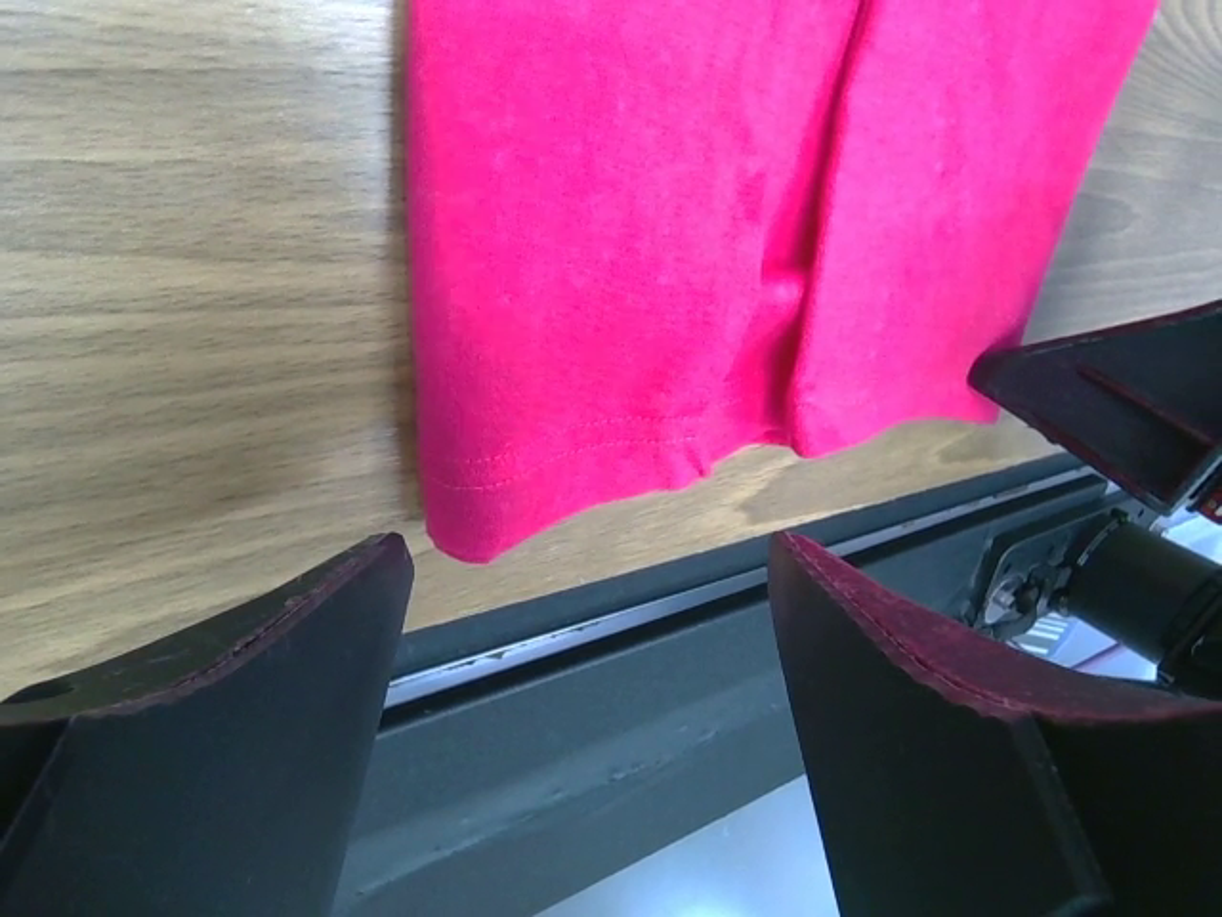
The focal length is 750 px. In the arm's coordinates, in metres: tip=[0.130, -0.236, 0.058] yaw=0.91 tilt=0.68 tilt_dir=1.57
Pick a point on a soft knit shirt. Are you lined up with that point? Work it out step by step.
Soft knit shirt: pixel (726, 230)
Where the gripper would land if lowered straight down: (508, 477)
Gap right in the picture ≈ 0.063 m
Gap up in the picture ≈ 0.050 m
Picture right, in the arm's axes = (cos(yaw), sin(yaw)) = (cos(0.91), sin(0.91)) = (0.614, 0.790)
Picture up, in the arm's axes = (-sin(yaw), cos(yaw)) = (-0.790, 0.614)
Move = gap right * picture right + gap up * picture up = 0.063 * (0.614, 0.790) + 0.050 * (-0.790, 0.614) = (-0.001, 0.080) m
Goal = tip + move = (0.130, -0.236) + (-0.001, 0.080) = (0.129, -0.156) m
Distance to move = sqrt((-0.001)^2 + 0.080^2) = 0.080 m
Lined up (within 0.02 m)? 0.080 >= 0.02, so no
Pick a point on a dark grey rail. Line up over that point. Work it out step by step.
Dark grey rail: pixel (631, 707)
Where the gripper would land if lowered straight down: (508, 477)
Gap right in the picture ≈ 0.046 m
Gap up in the picture ≈ -0.114 m
Picture right, in the arm's axes = (cos(yaw), sin(yaw)) = (cos(0.91), sin(0.91)) = (0.614, 0.790)
Picture up, in the arm's axes = (-sin(yaw), cos(yaw)) = (-0.790, 0.614)
Move = gap right * picture right + gap up * picture up = 0.046 * (0.614, 0.790) + (-0.114) * (-0.790, 0.614) = (0.118, -0.034) m
Goal = tip + move = (0.130, -0.236) + (0.118, -0.034) = (0.248, -0.270) m
Distance to move = sqrt(0.118^2 + (-0.034)^2) = 0.123 m
Lined up before the move (within 0.02 m)? 0.123 >= 0.02, so no
